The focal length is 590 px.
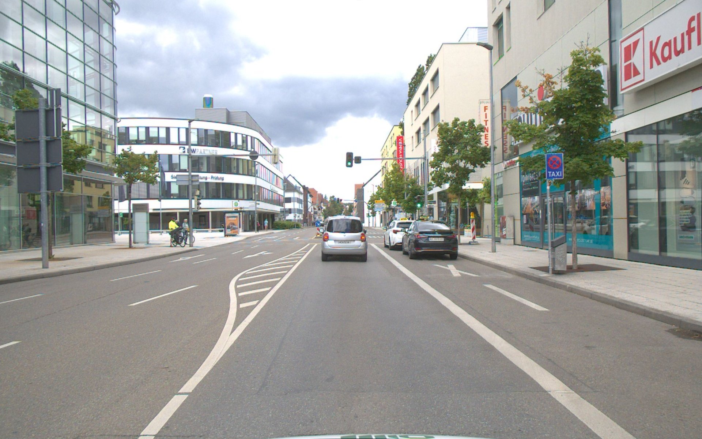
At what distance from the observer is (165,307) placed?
10.1m

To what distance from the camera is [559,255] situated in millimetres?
21067

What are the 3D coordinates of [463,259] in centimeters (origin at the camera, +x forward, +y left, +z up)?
(2218, -402, -157)

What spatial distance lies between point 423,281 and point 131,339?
8.25m

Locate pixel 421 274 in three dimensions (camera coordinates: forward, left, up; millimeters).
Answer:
(16295, -1783, -1528)

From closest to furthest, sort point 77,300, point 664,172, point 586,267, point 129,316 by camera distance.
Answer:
point 129,316, point 77,300, point 586,267, point 664,172

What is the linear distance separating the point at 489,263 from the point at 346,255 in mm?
5009

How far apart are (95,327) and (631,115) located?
50.8 feet

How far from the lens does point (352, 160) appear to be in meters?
43.0

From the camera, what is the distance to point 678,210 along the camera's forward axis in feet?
56.5

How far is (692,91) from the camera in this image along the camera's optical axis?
14390 millimetres

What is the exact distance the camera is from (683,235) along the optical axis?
17004 millimetres

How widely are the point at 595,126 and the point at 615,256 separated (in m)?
4.62

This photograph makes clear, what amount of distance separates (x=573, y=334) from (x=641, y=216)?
11177mm

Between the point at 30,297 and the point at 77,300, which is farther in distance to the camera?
the point at 30,297

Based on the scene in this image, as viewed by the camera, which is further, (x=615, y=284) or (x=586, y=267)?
(x=586, y=267)

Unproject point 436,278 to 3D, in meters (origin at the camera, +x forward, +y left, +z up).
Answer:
(15.19, -2.06, -1.52)

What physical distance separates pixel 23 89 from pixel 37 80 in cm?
762

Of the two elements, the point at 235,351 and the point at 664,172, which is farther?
the point at 664,172

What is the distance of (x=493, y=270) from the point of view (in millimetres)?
17789

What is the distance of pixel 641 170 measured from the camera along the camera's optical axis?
57.2ft

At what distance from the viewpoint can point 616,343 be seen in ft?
23.6

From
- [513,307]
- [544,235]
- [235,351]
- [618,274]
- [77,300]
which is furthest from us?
[544,235]
